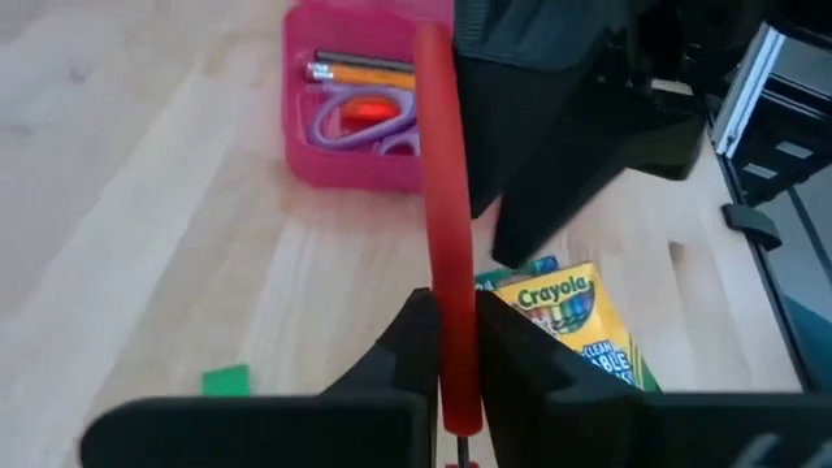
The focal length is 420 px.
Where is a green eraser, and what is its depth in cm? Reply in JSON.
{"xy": [224, 381], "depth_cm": 18.9}
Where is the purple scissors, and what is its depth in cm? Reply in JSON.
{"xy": [394, 131], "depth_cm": 27.6}
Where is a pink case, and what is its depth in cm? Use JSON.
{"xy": [365, 27], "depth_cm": 30.9}
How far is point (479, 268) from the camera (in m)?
0.265
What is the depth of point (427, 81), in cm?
9.6
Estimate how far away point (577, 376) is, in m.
0.063
